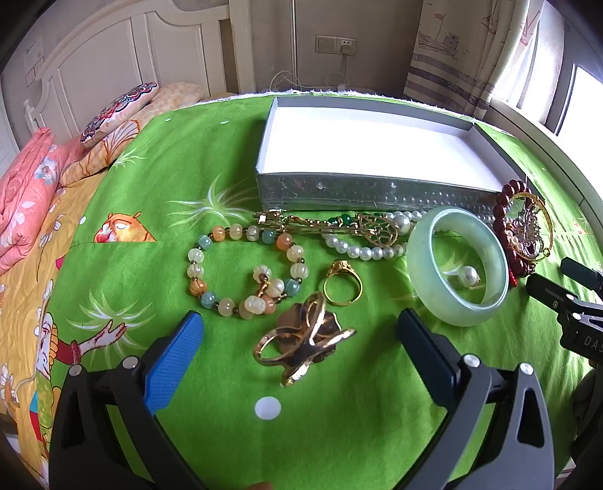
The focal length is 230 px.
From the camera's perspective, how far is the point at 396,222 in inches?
5.52

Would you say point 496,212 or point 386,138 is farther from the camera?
point 386,138

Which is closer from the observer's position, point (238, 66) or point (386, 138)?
point (386, 138)

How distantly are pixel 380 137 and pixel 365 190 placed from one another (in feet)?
0.426

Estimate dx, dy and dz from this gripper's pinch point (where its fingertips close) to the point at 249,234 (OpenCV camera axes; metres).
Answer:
(-0.031, -0.043, 0.010)

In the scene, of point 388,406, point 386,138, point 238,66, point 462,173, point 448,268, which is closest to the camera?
point 388,406

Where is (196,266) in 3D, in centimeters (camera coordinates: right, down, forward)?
(-6.1, 1.1, 12.6)

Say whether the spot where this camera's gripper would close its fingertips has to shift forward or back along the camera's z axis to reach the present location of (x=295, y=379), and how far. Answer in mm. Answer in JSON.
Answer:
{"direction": "back", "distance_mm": 43}

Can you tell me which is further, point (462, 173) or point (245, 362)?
point (462, 173)

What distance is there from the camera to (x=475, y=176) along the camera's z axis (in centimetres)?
19.3

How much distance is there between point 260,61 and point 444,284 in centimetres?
103.1

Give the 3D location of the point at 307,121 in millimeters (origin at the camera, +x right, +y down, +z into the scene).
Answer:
(8, -147, 242)

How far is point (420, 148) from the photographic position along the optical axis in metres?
0.217

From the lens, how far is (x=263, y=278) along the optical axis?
119 millimetres

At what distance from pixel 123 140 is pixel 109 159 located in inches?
3.37

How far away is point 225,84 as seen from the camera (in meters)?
0.774

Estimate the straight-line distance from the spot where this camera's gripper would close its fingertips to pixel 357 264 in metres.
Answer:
0.042

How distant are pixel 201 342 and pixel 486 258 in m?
0.187

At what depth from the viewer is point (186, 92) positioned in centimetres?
67.4

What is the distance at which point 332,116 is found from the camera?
246 millimetres

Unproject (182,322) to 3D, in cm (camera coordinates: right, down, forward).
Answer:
(-5.3, 3.4, 9.2)

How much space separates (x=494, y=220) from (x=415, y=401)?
166 mm

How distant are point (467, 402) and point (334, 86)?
1.061m

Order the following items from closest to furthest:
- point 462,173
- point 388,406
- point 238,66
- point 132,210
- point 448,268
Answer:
point 388,406 < point 448,268 < point 132,210 < point 462,173 < point 238,66

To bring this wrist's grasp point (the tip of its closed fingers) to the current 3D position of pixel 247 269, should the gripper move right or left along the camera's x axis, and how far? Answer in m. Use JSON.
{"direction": "left", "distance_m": 0.030}

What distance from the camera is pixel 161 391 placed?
0.061 metres

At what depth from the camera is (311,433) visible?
0.263 ft
